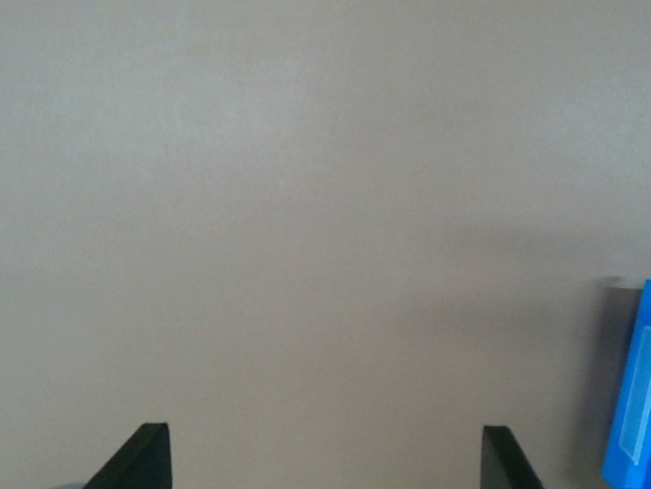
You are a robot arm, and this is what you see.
Q: please estimate depth for the spot at x=310, y=373
Measure in centimeters. Number only.
A: 60.9
Q: please estimate depth for the spot at x=205, y=299
Measure in centimeters. Number only.
A: 60.8
Q: please estimate depth for the spot at x=202, y=71
Measure in centimeters. Number only.
A: 57.1
Q: please estimate depth for the spot at x=107, y=74
Measure in centimeters. Number only.
A: 58.0
Q: please estimate depth for the spot at x=52, y=426
Measure in centimeters. Number only.
A: 64.6
Q: please estimate depth for the spot at x=396, y=283
Measure in centimeters. Number only.
A: 58.6
Q: For this image, determine the depth of the spot at x=182, y=250. Measure in centimeters. Number only.
A: 60.2
